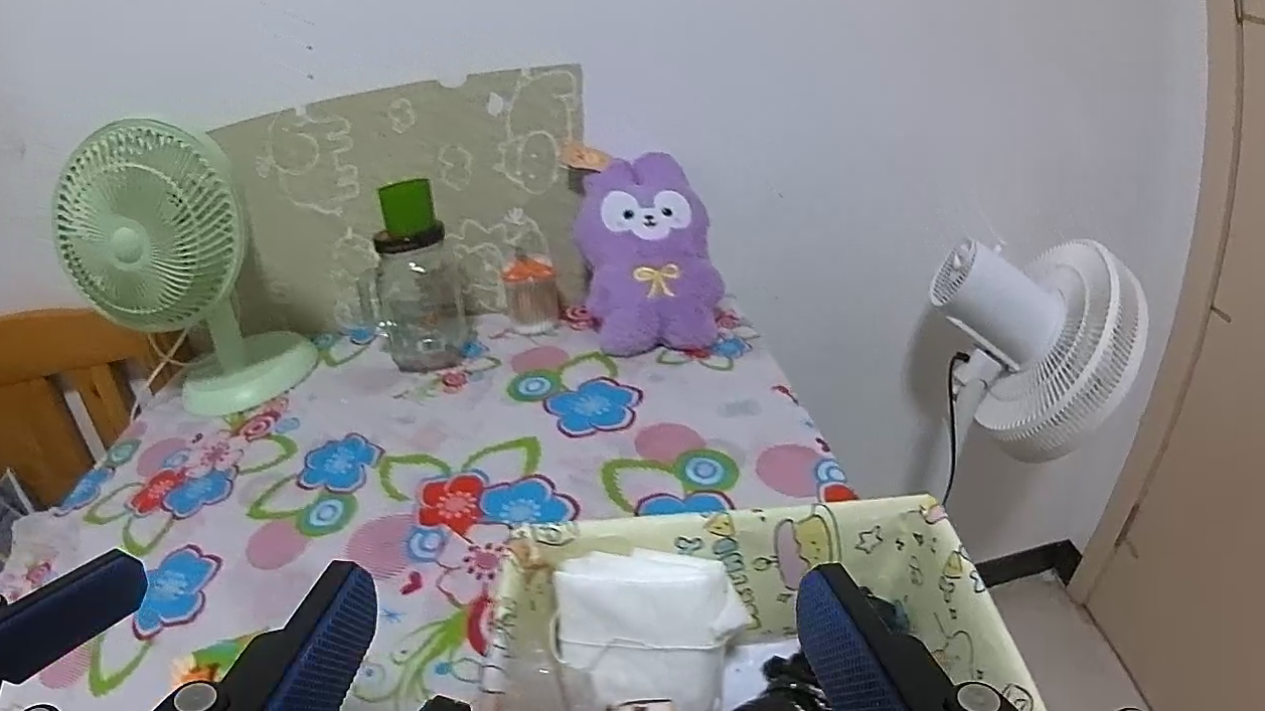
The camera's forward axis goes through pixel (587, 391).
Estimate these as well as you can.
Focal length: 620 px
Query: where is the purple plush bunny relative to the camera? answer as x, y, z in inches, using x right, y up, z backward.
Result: (2.3, 7.2, -23.5)
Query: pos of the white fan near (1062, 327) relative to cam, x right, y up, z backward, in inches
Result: (21.6, 3.6, -21.8)
